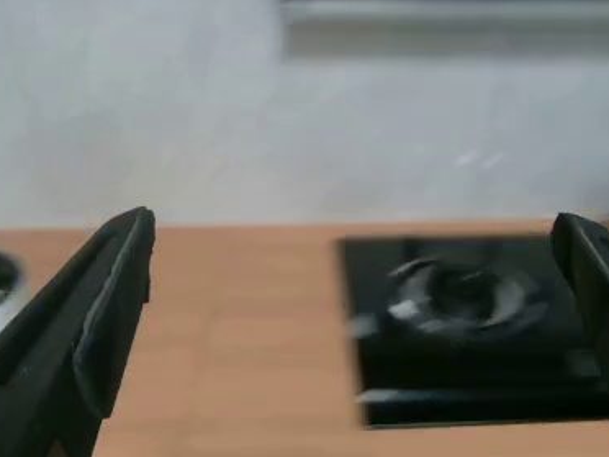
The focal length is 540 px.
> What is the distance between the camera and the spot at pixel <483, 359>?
66.4 cm
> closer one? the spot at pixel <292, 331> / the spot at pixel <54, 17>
the spot at pixel <292, 331>
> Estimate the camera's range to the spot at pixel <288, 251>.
90.5 cm
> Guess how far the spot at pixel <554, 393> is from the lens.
61.1 cm
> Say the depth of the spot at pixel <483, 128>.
93.8 cm
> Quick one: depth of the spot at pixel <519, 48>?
86.8 cm
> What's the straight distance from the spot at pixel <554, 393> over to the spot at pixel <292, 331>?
32.9 cm
